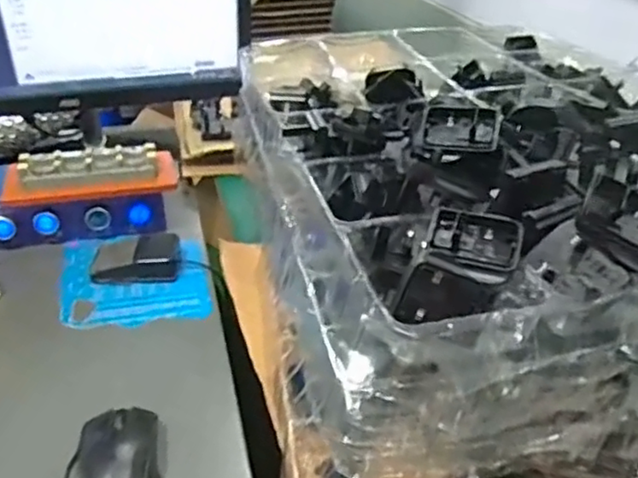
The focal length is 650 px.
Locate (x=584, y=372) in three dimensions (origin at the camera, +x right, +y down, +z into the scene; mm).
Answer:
(147, 75, 375)

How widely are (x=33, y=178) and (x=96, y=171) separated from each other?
7.1cm

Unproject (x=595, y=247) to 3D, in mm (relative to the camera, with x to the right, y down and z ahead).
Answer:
(150, 4, 367)

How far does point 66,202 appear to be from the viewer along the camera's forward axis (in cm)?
75.5

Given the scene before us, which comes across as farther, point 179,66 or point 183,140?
point 183,140

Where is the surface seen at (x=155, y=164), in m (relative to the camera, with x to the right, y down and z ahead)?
(-0.202, -0.092, 0.786)

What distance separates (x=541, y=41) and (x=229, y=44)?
0.368 m

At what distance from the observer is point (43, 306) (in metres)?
0.660

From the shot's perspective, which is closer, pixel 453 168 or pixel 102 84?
pixel 453 168

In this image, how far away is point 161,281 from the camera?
719mm

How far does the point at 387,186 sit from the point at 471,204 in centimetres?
6.0

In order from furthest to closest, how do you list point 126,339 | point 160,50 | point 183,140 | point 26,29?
point 183,140 > point 160,50 > point 26,29 > point 126,339

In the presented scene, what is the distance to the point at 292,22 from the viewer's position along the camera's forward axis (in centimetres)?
150.6

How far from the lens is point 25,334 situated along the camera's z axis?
2.044 feet

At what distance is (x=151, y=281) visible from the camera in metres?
0.717

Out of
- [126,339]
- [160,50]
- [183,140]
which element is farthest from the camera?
[183,140]

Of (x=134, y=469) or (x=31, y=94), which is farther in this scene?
(x=31, y=94)

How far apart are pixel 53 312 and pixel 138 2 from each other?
38.4 centimetres

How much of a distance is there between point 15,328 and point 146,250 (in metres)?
0.172

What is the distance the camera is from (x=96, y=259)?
730 millimetres

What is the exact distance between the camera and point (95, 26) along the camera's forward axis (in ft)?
2.551

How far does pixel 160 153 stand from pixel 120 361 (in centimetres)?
29.3

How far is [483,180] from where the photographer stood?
1.490 feet
